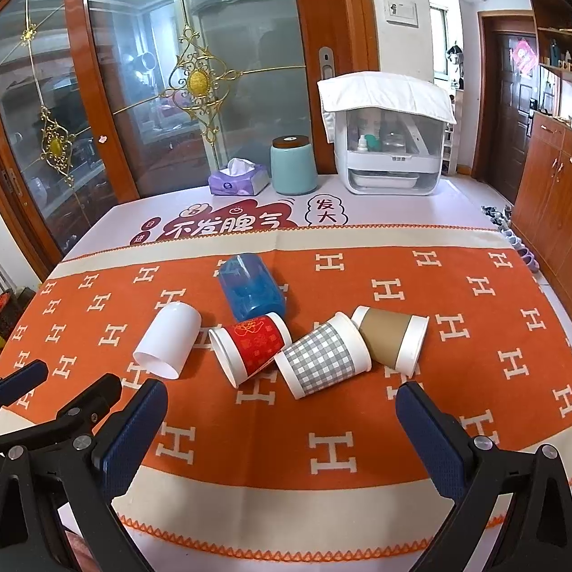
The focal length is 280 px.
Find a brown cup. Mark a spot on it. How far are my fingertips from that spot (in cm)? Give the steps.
Where the fingertips would meet: at (283, 384), depth ≈ 12.9 cm
Brown cup: at (393, 336), depth ≈ 27.9 cm
Ahead = object depth − fingertip depth = 27.9 − 12.9 = 15.0 cm
Right of the fingertips ≈ 11.9 cm
Down from the fingertips ≈ -0.6 cm
Total distance = √(ahead² + right² + down²) = √(15.0² + 11.9² + (-0.6)²) = 19.2 cm
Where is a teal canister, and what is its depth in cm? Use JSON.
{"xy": [292, 153], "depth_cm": 57.8}
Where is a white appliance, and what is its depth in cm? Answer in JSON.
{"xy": [385, 122], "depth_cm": 49.9}
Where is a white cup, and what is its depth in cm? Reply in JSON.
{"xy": [167, 343], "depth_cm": 32.1}
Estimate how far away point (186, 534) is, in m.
0.21
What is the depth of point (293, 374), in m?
0.27
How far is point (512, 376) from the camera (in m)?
0.27
